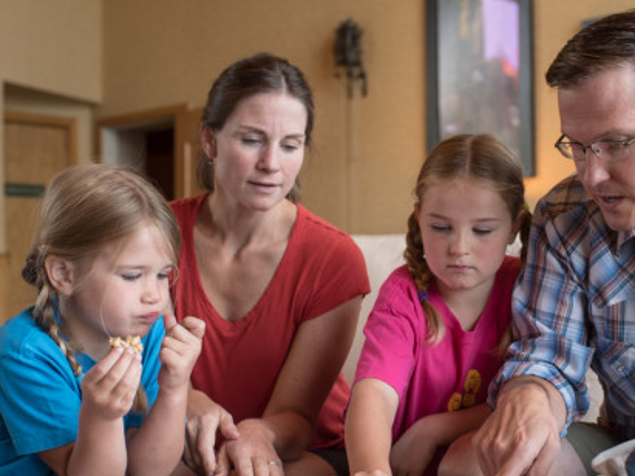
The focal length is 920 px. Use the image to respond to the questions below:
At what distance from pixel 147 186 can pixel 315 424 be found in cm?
66

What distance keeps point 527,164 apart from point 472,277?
418cm

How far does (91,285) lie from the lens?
144cm

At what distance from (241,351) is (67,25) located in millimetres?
6591

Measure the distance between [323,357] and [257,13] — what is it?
5.61 metres

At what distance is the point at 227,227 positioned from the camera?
2.04 meters

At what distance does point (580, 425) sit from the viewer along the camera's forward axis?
1622 mm

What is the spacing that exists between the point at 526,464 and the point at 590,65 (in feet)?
1.99

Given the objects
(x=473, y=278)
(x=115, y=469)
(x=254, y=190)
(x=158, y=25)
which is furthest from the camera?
(x=158, y=25)

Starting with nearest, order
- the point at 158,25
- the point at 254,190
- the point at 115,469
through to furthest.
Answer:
the point at 115,469 → the point at 254,190 → the point at 158,25

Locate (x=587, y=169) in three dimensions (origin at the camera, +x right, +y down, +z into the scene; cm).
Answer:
(41, -11, 139)

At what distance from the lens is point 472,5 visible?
5926 mm

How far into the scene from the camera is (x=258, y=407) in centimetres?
194

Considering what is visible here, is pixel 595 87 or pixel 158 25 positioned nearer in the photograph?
pixel 595 87

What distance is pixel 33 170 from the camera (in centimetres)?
800

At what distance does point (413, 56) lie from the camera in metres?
6.26

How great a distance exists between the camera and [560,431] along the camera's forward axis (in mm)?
1371

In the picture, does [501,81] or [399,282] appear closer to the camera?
[399,282]

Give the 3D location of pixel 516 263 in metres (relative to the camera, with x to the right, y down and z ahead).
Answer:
(0.39, 0.05, 1.77)

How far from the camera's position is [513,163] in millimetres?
1634

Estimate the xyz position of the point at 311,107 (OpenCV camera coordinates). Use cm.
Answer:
(-1, -28, 204)

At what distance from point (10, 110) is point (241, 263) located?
644cm

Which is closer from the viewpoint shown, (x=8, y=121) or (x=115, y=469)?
(x=115, y=469)
